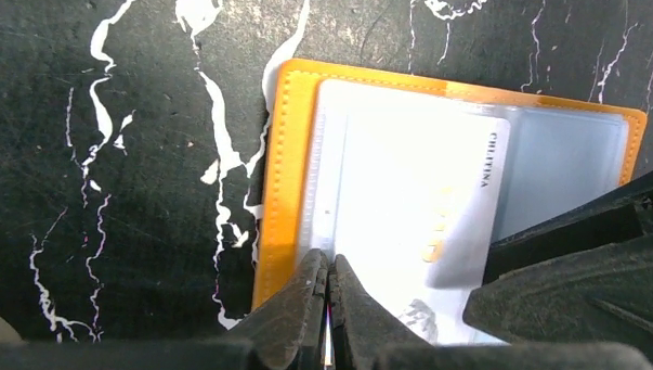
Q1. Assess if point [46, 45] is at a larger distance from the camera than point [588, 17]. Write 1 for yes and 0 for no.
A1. 0

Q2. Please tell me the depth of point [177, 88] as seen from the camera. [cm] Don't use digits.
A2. Thirteen centimetres.

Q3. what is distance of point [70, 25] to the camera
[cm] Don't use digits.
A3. Twelve centimetres.

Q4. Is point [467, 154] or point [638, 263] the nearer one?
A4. Point [638, 263].

